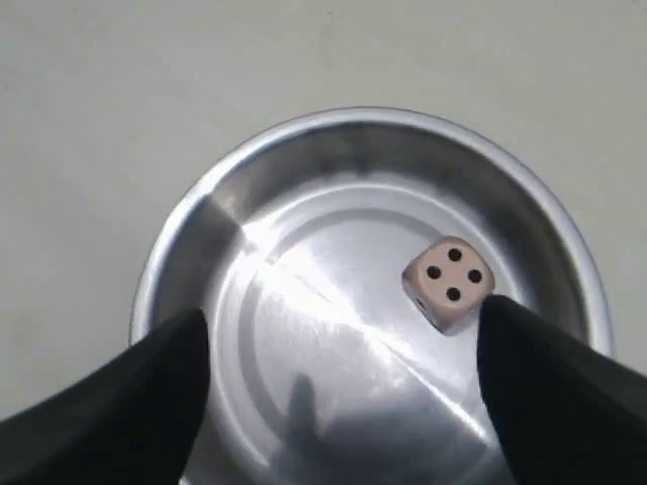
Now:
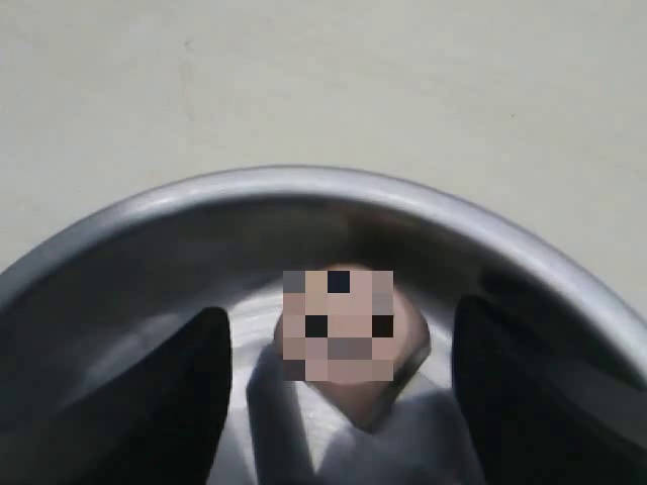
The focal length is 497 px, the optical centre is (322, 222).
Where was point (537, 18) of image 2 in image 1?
[572, 39]
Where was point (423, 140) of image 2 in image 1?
[479, 108]
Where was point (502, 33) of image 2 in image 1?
[547, 45]
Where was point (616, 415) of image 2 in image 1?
on the gripper
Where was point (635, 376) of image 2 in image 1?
[558, 238]
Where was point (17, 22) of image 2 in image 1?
out of view
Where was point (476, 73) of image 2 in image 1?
[523, 69]
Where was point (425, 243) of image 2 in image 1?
[471, 165]
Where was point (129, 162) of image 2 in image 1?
[287, 88]
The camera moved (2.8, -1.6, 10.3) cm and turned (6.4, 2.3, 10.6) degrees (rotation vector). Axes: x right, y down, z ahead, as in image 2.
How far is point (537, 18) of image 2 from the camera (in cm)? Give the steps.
In image 1: (572, 39)
Lens distortion: small
With the camera's turn undone = (572, 39) rotated by (-6.4, -2.3, -10.6) degrees = (508, 64)
Shift in y = 64 − 18 = 46 px
Pixels from centre = 64 − 222 = -158 px
Depth = (focal length × move down − pixels from centre × move ahead) / shift = (497 × (-1.6) − (-158) × 10.3) / 46 = (-795.2 − (-1627.4)) / 46 = 832.2 / 46 = 18.1 cm
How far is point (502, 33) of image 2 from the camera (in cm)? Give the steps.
In image 1: (547, 45)
Lens distortion: small
With the camera's turn undone = (547, 45) rotated by (-6.4, -2.3, -10.6) degrees = (487, 73)
Shift in y = 73 − 33 = 40 px
Pixels from centre = 73 − 222 = -149 px
Depth = (focal length × move down − pixels from centre × move ahead) / shift = (497 × (-1.6) − (-149) × 10.3) / 40 = (-795.2 − (-1534.7)) / 40 = 739.5 / 40 = 18.5 cm
